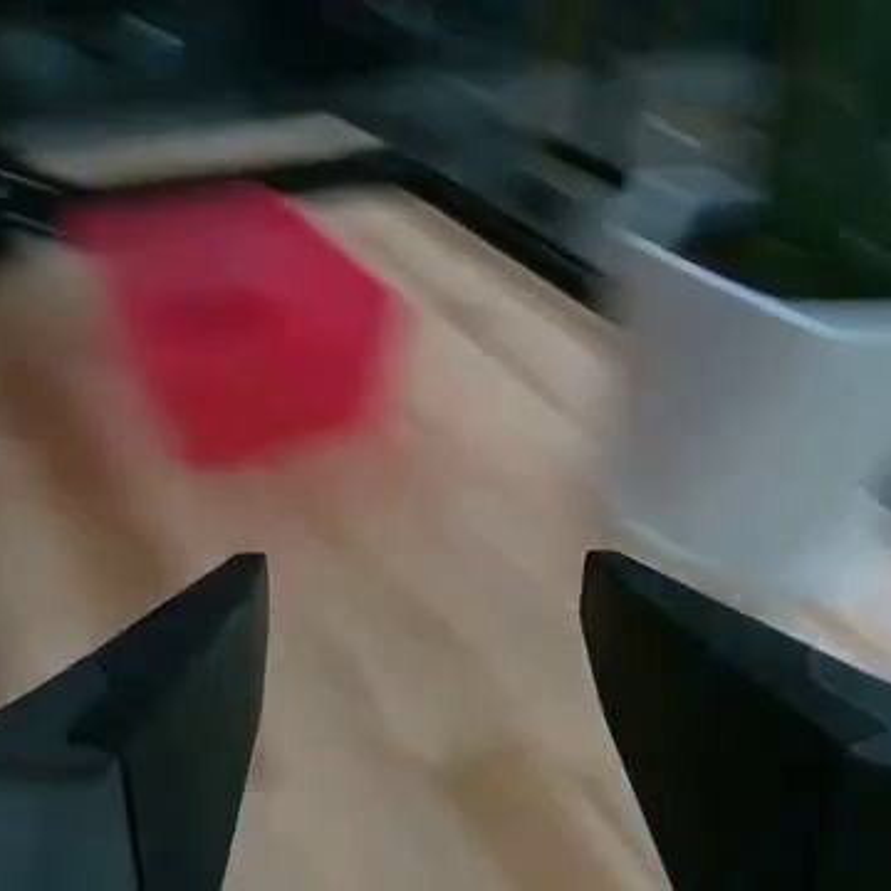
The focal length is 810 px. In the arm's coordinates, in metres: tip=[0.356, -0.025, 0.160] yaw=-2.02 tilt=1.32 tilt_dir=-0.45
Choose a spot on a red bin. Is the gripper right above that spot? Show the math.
Red bin: pixel (258, 320)
Going straight down, the gripper lands: below the picture
Offset right in the picture ≈ -0.075 m
Offset up in the picture ≈ 0.380 m
Picture right, in the arm's axes = (cos(yaw), sin(yaw)) = (cos(-2.02), sin(-2.02)) = (-0.434, -0.901)
Picture up, in the arm's axes = (-sin(yaw), cos(yaw)) = (0.901, -0.434)
Move = offset right × picture right + offset up × picture up = -0.075 × (-0.434, -0.901) + 0.380 × (0.901, -0.434) = (0.375, -0.097) m
New position = tip + move = (0.356, -0.025) + (0.375, -0.097) = (0.731, -0.122) m
Length of the move = √(0.375² + (-0.097)²) = 0.387 m
Lined up (within 0.02 m)? 0.387 ≥ 0.02, so no
